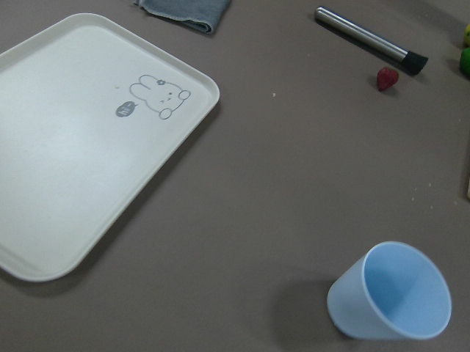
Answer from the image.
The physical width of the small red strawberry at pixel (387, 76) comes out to 3.0 cm.
